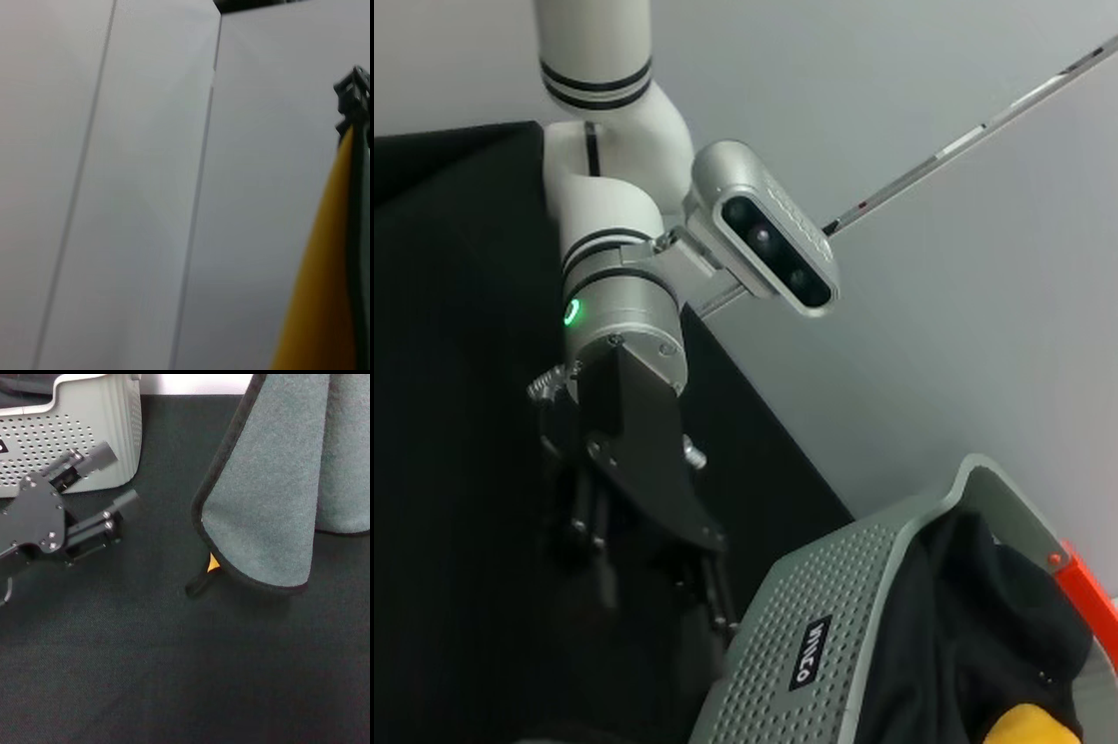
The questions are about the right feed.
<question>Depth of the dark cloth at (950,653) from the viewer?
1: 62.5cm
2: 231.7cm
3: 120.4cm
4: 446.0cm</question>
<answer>1</answer>
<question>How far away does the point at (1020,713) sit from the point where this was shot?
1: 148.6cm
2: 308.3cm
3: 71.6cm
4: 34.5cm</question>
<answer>3</answer>
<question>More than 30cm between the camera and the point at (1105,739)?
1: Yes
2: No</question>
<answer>1</answer>
